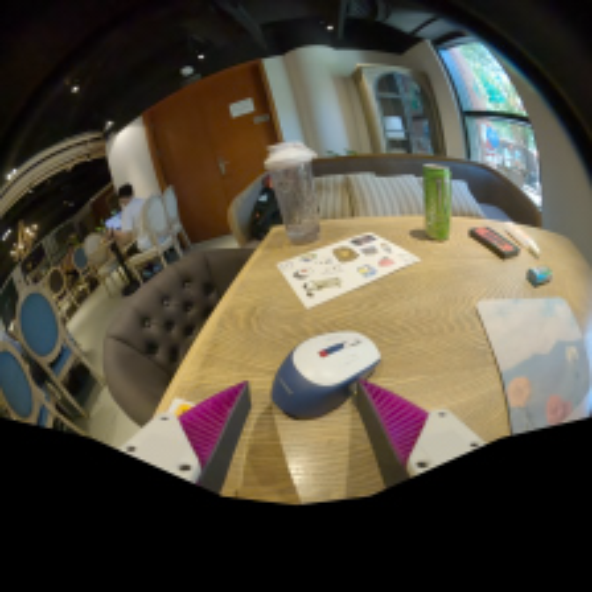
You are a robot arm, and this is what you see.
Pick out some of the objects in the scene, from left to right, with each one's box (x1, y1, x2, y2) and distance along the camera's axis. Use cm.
1. brown tufted armchair: [103, 248, 254, 426]; 52.5 cm
2. brown wooden door: [145, 63, 278, 240]; 253.8 cm
3. blue upholstered chair: [161, 185, 193, 248]; 243.9 cm
4. sticker sheet: [166, 396, 196, 418]; 22.1 cm
5. clear plastic cup: [264, 143, 320, 243]; 38.7 cm
6. white and blue computer mouse: [272, 330, 381, 418]; 18.9 cm
7. sticker sheet: [278, 233, 420, 309]; 37.6 cm
8. striped cushion: [314, 174, 352, 219]; 123.3 cm
9. striped cushion: [346, 174, 423, 217]; 106.8 cm
10. striped cushion: [415, 177, 486, 217]; 91.6 cm
11. green can: [423, 164, 452, 240]; 32.8 cm

